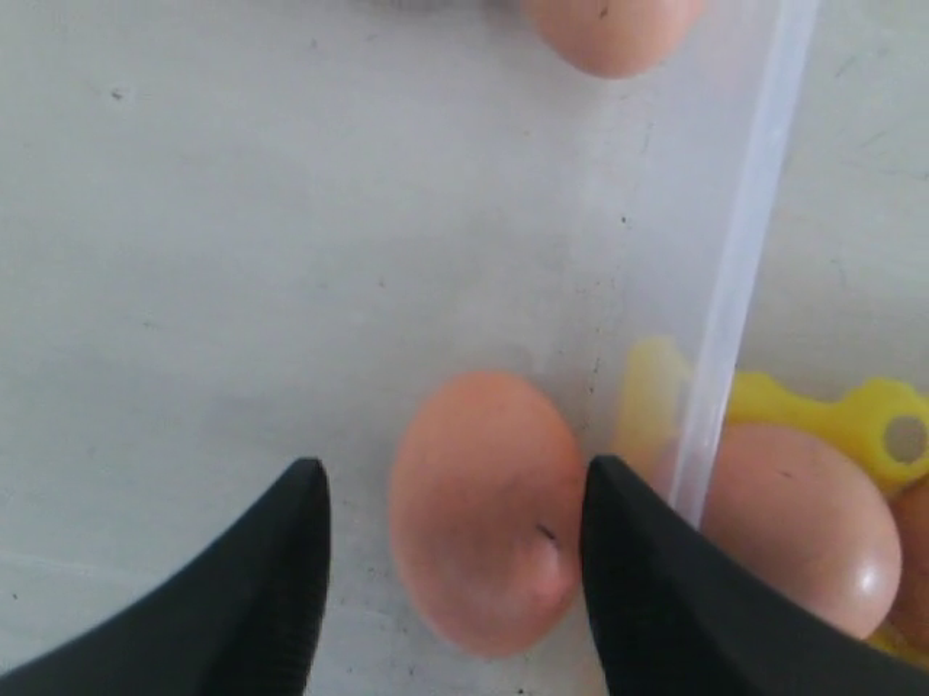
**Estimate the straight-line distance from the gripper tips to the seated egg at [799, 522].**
About 0.056 m.

